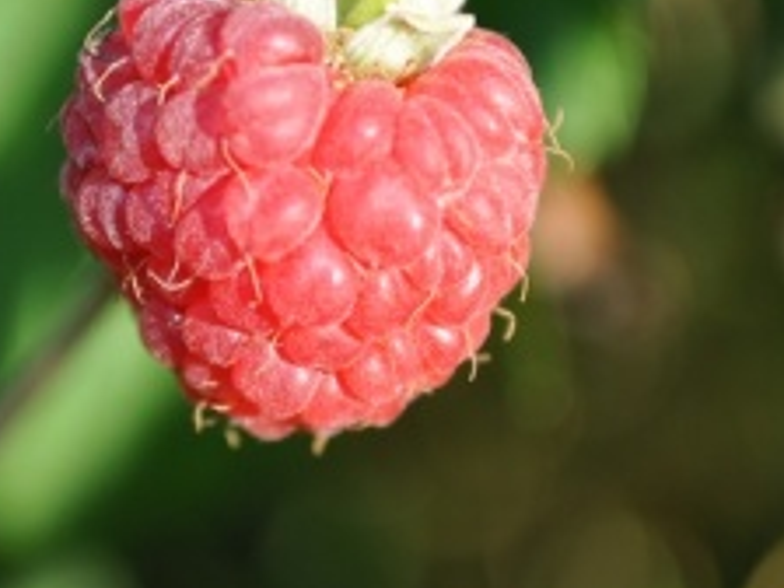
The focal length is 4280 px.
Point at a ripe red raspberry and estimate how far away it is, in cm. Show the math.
Pixel: (295, 190)
Opposite edges: (120, 1), (463, 358)
Apparent size = √((463 - 120)² + (358 - 1)²) = 495 px
True size ≈ 1.9 cm
Depth = focal length × true size / apparent size = 4280 × 1.9 / 495 = 16.4 cm
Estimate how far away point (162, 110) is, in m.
0.164
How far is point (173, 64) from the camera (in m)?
0.163
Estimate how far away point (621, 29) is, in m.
0.208
